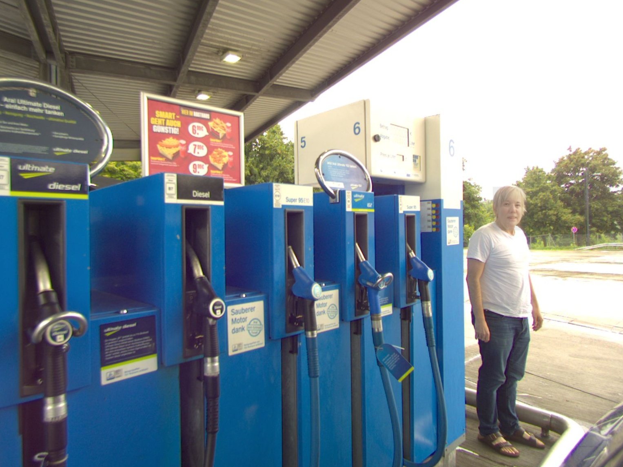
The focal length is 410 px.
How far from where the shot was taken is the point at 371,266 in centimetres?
1808

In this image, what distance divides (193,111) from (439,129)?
1480mm

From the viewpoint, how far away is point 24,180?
1291 millimetres

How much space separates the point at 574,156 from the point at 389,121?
61043mm

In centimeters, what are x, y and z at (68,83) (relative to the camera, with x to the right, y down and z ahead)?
(-60, -36, 96)

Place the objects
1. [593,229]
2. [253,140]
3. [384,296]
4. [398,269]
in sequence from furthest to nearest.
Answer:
[593,229] → [398,269] → [384,296] → [253,140]

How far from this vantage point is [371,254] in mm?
27740

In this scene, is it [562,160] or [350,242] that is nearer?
[350,242]

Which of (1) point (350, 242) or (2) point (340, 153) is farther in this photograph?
(1) point (350, 242)

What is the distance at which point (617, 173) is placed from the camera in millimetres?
51209

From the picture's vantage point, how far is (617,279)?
14286 millimetres

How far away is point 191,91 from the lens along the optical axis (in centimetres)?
129

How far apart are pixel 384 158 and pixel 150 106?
1.19m

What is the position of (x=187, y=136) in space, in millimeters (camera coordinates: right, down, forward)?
(-433, -326, 1375)

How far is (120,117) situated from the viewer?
99 cm

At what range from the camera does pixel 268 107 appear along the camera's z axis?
1.55 metres

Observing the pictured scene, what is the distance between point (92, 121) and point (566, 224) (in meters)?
58.9

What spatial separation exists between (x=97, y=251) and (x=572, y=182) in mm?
65699

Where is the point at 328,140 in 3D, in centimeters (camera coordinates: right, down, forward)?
(8, -46, 209)

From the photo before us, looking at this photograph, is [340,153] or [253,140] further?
[340,153]

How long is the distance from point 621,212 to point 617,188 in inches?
185

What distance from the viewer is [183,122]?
4.99ft

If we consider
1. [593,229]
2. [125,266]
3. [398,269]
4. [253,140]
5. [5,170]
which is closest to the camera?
[253,140]
